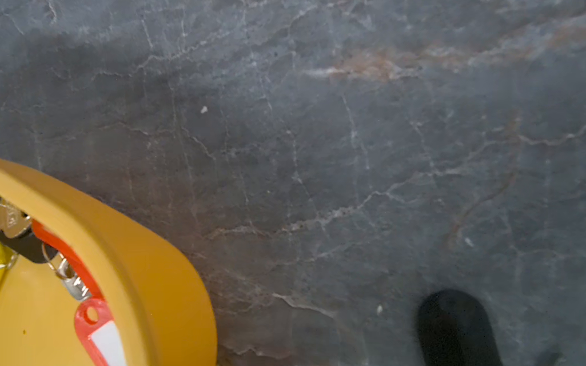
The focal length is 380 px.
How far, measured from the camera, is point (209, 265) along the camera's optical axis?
0.491 feet

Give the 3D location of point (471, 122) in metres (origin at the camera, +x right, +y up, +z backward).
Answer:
(0.058, 0.018, -0.134)

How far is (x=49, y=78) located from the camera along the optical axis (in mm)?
177

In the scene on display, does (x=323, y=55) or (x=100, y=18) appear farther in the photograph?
(x=100, y=18)

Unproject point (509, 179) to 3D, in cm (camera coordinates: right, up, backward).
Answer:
(6.9, 0.0, -13.0)

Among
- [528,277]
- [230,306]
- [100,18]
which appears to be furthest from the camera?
[100,18]

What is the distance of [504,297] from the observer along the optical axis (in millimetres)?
127

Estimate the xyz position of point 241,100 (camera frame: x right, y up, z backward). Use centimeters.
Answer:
(-2.1, 3.0, -15.3)

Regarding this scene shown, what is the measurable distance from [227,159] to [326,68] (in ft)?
0.16

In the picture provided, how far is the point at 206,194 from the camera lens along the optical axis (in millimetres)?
153

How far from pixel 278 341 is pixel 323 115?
8.0 centimetres

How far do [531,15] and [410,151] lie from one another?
0.05 metres

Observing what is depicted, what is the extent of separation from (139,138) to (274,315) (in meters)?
0.09

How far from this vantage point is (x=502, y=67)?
0.13 m

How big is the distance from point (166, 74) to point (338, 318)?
0.379ft

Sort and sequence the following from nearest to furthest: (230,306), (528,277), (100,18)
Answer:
(528,277)
(230,306)
(100,18)

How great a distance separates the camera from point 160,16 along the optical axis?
0.543 feet

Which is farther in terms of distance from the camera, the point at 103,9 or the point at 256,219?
the point at 103,9

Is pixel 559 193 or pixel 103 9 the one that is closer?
pixel 559 193

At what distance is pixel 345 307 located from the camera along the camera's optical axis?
0.449 ft

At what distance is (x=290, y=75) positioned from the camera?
0.15 metres

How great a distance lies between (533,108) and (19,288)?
0.706 ft

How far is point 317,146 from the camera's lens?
5.71 inches
